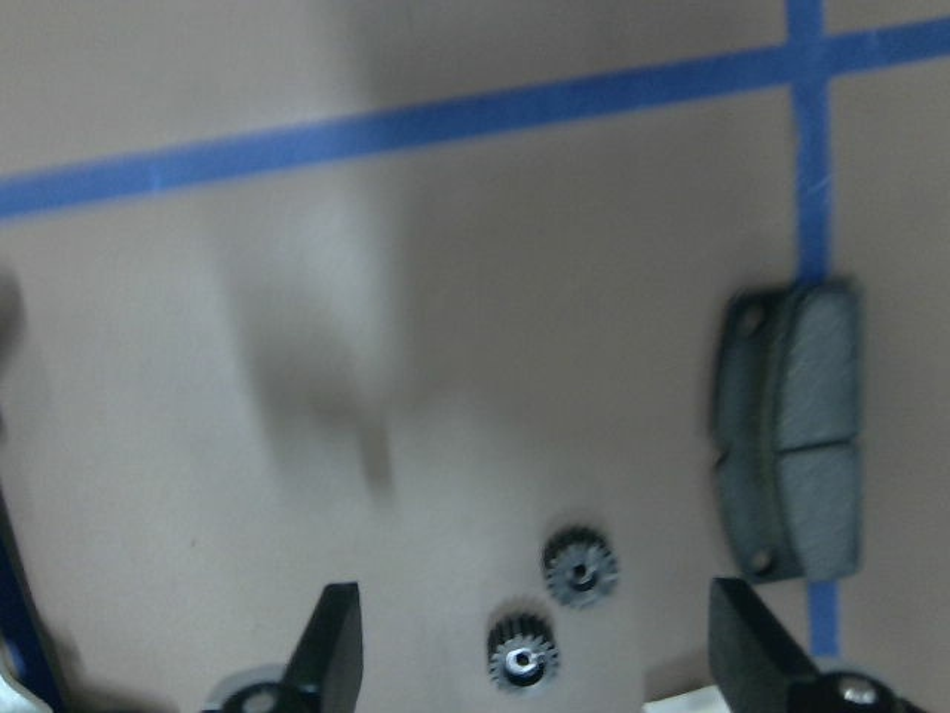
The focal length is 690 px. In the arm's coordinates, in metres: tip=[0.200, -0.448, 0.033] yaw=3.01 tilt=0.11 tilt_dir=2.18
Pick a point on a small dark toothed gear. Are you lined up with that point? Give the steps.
Small dark toothed gear: pixel (579, 560)
Spot straight below the gripper: (509, 521)
Error right in the image ≈ 0.019 m
Error up in the image ≈ -0.010 m
Image right, in the arm's axes = (cos(yaw), sin(yaw)) = (cos(3.01), sin(3.01)) = (-0.991, 0.131)
Image up, in the arm's axes = (-sin(yaw), cos(yaw)) = (-0.131, -0.991)
Move = error right · image right + error up · image up = 0.019 · (-0.991, 0.131) + (-0.010) · (-0.131, -0.991) = (-0.018, 0.012) m
Target = tip + move = (0.200, -0.448) + (-0.018, 0.012) = (0.182, -0.436) m
Length of the move = √((-0.018)² + 0.012²) = 0.022 m
Lined up (within 0.02 m)? 0.022 ≥ 0.02, so no
